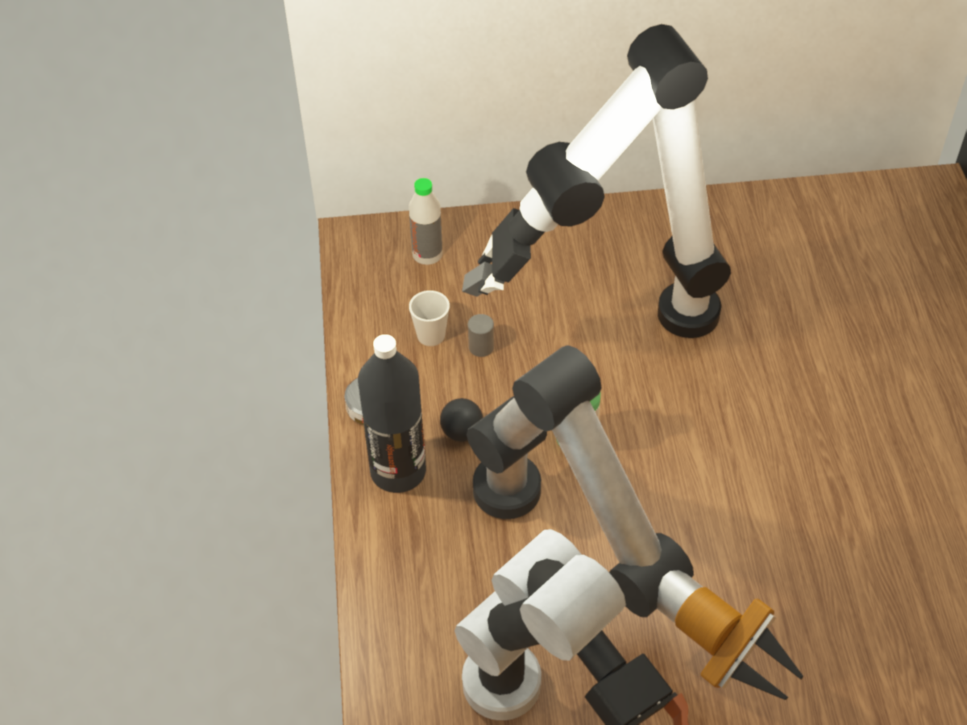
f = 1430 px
**Question:** How far away from the viewer does the cup at [429, 316] sit? Use metres.
**Answer:** 2.39

**Question:** I want the one farther from the camera, the block at [476, 279] or the spot at pixel [620, 685].
**Answer:** block at [476, 279]

**Question:** between the spot at pixel [591, 139] and the cylinder at [481, 335] which is further from camera
**Answer:** cylinder at [481, 335]

